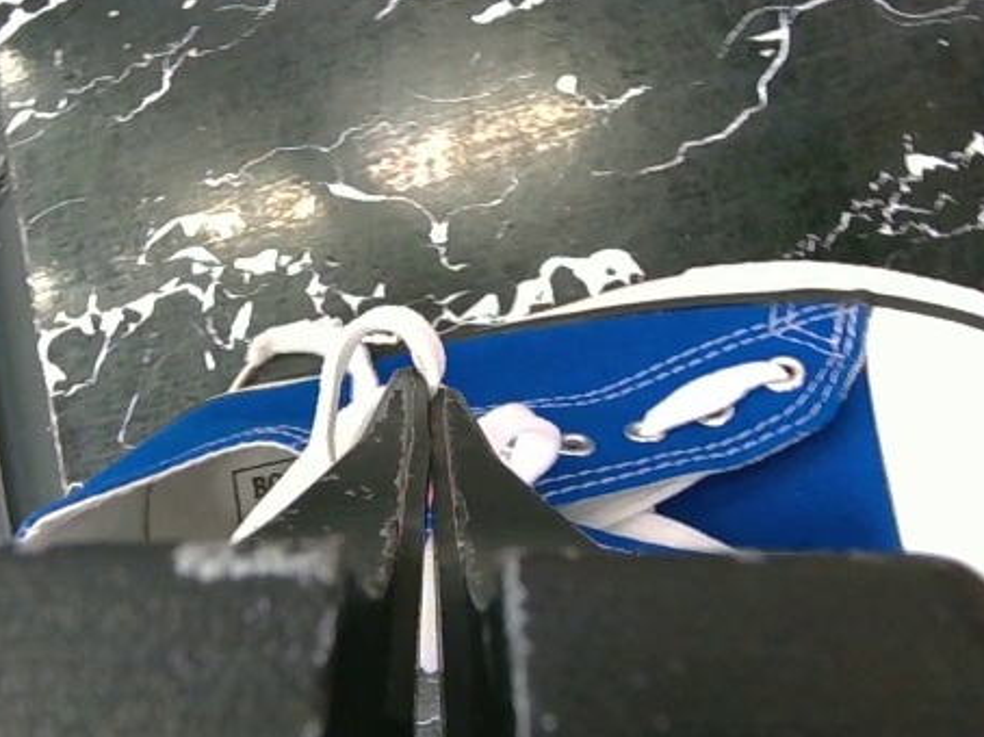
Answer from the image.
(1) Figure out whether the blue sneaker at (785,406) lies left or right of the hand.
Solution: right
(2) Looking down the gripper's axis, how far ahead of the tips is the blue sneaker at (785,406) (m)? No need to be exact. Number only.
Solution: 0.02
